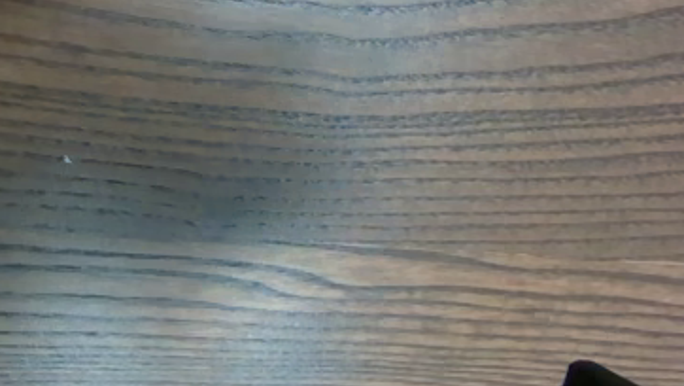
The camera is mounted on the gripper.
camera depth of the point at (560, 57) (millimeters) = 178
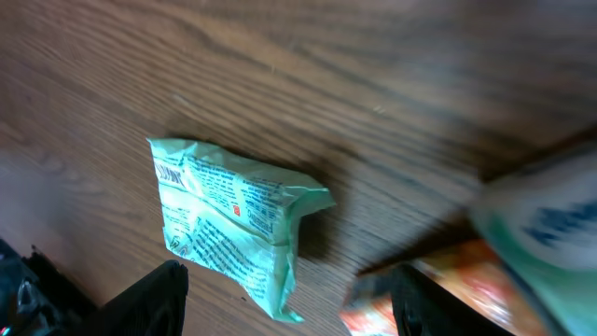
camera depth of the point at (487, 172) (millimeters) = 110
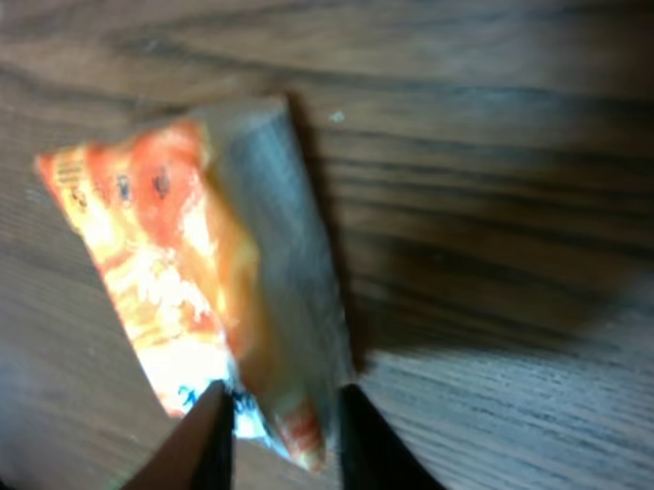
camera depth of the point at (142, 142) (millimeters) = 74
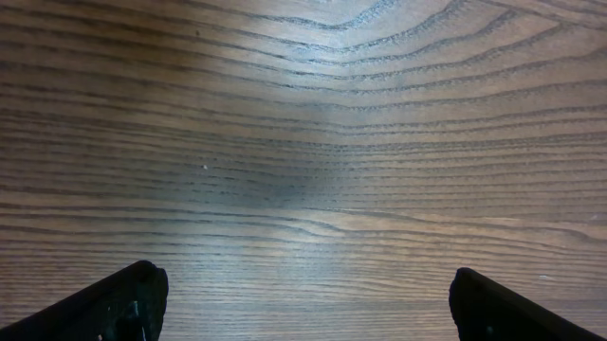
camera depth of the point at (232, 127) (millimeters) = 153
